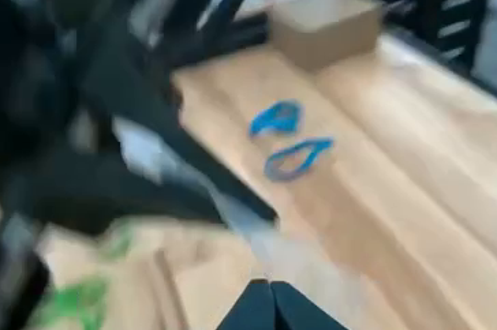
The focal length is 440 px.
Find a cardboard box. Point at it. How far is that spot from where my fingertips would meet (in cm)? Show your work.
Where the fingertips would meet: pixel (274, 305), depth ≈ 11.0 cm
Cardboard box: pixel (325, 25), depth ≈ 52.5 cm
Ahead = object depth − fingertip depth = 52.5 − 11.0 = 41.5 cm
Right of the fingertips ≈ 10.0 cm
Down from the fingertips ≈ -26.1 cm
Total distance = √(ahead² + right² + down²) = √(41.5² + 10.0² + (-26.1)²) = 50.0 cm
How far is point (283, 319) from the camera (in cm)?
8.3
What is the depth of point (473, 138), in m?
0.413
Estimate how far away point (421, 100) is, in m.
0.470
